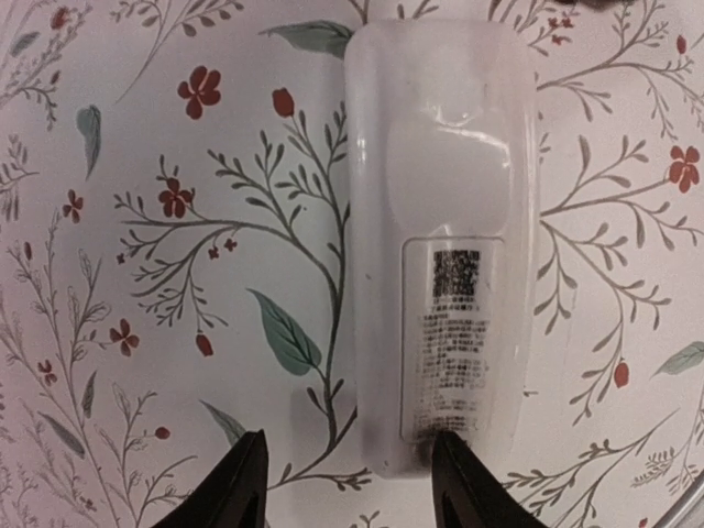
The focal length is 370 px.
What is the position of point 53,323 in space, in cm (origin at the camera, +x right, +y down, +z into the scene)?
(-12.9, 2.9, 12.7)

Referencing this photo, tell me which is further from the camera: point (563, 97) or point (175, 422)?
point (175, 422)

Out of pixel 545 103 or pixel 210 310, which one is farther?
pixel 210 310

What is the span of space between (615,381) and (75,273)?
0.683ft

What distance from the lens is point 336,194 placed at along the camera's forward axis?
0.353 feet

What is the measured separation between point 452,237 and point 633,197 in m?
0.07

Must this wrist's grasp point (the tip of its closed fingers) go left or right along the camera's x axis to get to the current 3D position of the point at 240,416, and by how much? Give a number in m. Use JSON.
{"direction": "left", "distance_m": 0.039}

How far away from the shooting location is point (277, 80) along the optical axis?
0.10m

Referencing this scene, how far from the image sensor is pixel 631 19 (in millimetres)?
87

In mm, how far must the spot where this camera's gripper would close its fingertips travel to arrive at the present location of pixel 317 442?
33

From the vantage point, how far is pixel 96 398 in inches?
5.13

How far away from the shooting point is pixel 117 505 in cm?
14.2

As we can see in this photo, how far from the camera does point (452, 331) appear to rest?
88 millimetres

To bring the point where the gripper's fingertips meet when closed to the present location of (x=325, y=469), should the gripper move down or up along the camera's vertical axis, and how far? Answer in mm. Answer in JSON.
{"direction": "down", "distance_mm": 24}

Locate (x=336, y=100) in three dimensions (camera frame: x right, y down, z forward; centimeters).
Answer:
(-0.4, -4.6, 10.3)

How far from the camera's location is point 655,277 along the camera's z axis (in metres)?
0.10

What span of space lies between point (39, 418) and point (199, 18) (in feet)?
0.67

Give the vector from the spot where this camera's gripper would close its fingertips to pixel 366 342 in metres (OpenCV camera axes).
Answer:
(0.004, -0.030, 0.005)

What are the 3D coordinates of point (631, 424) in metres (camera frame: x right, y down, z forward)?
(0.111, 0.065, 0.109)

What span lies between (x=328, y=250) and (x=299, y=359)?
3.6cm

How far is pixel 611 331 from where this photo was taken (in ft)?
0.34

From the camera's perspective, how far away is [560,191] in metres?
0.10

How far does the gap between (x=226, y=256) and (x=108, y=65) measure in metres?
0.09

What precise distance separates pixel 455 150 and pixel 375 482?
11.5cm
